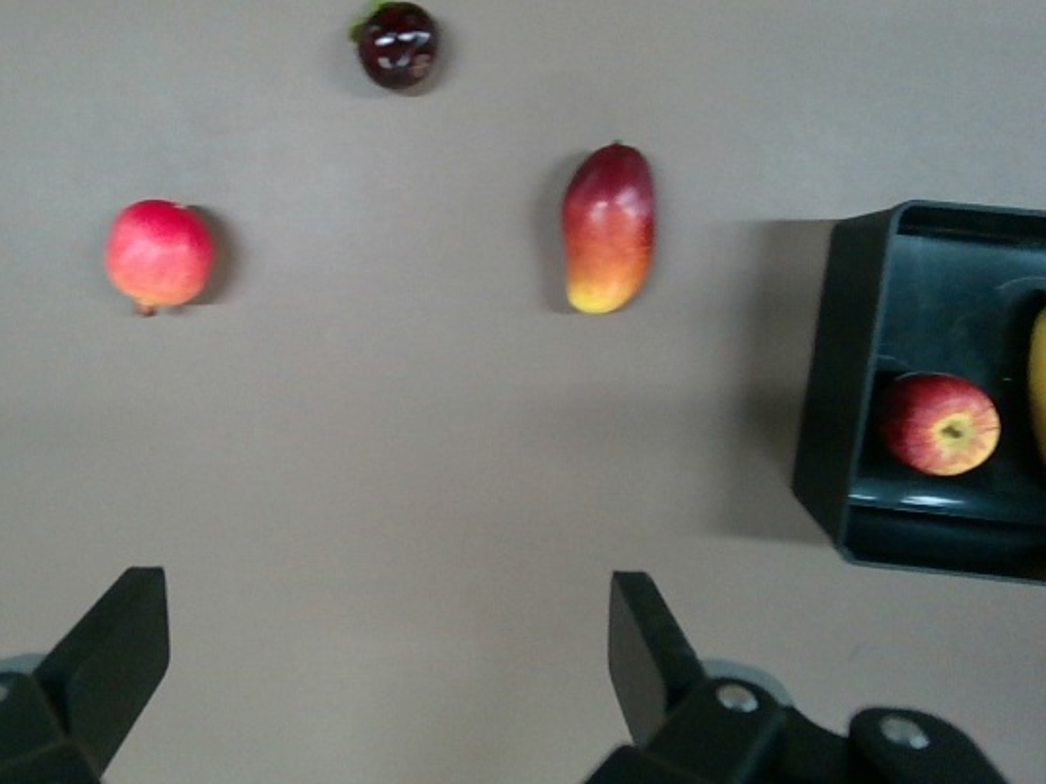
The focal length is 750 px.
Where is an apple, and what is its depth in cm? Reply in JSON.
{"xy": [938, 424], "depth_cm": 51.9}
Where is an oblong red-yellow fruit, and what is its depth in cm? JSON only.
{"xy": [608, 228], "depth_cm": 52.5}
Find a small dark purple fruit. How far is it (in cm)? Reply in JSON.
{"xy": [394, 47], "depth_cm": 52.7}
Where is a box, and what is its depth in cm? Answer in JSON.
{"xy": [837, 358], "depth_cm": 53.4}
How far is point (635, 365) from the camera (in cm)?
59.1
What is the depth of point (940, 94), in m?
0.555
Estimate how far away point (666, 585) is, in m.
0.610
